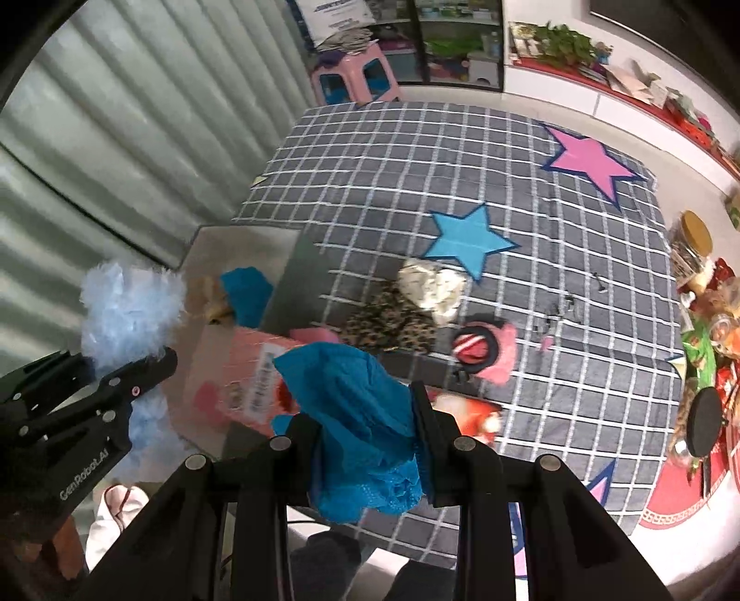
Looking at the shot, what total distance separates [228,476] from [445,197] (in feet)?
1.398

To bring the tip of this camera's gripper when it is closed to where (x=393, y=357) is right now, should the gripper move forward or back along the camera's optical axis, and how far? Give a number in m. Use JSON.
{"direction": "forward", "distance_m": 0.210}

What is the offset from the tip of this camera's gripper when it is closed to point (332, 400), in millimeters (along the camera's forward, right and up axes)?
(-35, -15, 8)

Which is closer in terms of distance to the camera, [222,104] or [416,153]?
[416,153]

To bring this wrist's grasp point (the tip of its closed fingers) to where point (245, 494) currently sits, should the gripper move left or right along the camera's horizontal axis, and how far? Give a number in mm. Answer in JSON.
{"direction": "left", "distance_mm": 32}

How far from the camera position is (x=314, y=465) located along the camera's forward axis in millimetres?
73

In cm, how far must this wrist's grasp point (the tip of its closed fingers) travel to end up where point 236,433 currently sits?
21.5

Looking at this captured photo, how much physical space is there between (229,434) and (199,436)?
7.7cm

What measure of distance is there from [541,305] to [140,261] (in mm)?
1029

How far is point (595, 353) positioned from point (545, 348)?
0.076 m

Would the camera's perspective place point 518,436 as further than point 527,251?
No

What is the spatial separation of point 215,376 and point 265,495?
0.394 m

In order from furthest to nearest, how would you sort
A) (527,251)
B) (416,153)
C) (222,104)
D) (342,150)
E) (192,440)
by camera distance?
1. (222,104)
2. (342,150)
3. (416,153)
4. (527,251)
5. (192,440)

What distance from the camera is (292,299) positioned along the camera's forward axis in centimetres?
32.4

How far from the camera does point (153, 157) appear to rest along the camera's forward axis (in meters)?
0.605

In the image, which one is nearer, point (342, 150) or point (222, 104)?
point (342, 150)

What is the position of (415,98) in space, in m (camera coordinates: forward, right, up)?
(1.301, 0.247, 1.269)

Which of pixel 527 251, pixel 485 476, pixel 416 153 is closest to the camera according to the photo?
pixel 485 476

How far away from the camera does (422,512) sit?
10.41 inches

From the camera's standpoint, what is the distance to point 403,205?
0.407m

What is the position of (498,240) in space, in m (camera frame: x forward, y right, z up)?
(0.355, 0.172, 0.104)

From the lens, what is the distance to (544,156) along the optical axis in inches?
14.82

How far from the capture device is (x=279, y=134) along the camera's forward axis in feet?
3.600

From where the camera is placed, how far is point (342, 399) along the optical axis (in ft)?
0.312

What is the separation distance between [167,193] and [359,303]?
2.757ft

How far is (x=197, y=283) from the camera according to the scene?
1.283ft

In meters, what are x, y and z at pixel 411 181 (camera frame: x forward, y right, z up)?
(0.414, 0.061, 0.212)
